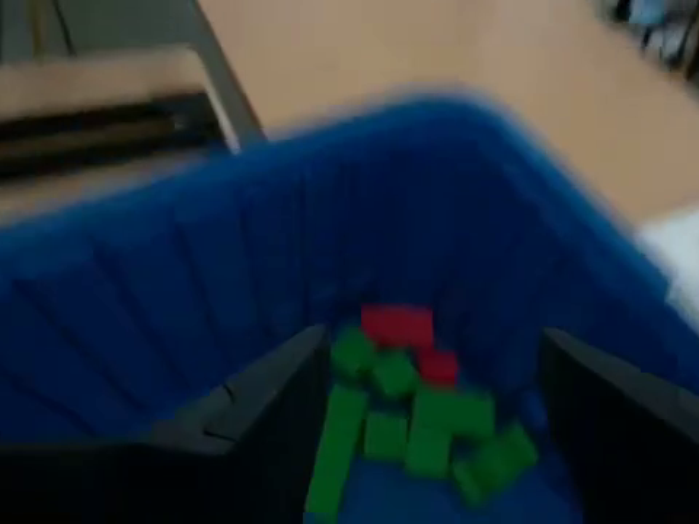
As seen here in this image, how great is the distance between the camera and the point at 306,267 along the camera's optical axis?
0.31 meters

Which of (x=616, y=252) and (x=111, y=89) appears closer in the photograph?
(x=616, y=252)

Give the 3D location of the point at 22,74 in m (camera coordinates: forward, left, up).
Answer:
(0.566, 0.372, 0.214)

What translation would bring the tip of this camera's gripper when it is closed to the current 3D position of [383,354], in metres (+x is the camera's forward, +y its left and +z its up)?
(0.257, -0.008, -0.052)

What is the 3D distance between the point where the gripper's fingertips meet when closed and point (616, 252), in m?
0.15

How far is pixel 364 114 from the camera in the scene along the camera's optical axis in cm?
25.7

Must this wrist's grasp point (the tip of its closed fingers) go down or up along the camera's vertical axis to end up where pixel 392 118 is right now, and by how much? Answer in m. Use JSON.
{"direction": "up", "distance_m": 0.098}

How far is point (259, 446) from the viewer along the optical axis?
0.07m

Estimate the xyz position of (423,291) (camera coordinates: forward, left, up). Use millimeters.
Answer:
(388, -61, -25)

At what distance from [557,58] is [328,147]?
0.71m

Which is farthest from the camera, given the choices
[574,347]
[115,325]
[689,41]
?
[689,41]

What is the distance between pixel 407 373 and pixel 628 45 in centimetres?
84.8

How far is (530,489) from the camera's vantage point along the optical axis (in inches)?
13.35

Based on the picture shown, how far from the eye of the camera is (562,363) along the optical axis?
0.09m

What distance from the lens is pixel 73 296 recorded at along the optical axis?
222 millimetres

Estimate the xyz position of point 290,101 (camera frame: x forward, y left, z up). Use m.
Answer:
(0.624, 0.076, 0.210)

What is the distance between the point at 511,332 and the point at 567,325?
5.4cm

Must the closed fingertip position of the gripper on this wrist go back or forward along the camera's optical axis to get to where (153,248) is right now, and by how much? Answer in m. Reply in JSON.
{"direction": "forward", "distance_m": 0.120}

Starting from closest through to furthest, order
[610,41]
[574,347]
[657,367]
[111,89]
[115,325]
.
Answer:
[574,347], [657,367], [115,325], [111,89], [610,41]

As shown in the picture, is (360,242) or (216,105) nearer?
(360,242)

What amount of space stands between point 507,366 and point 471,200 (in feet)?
0.41

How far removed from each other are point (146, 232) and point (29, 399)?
0.400ft

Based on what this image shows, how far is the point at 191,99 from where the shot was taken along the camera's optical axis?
565 millimetres

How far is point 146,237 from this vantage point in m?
0.22

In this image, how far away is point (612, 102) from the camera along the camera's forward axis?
725mm

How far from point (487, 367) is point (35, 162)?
18.55 inches
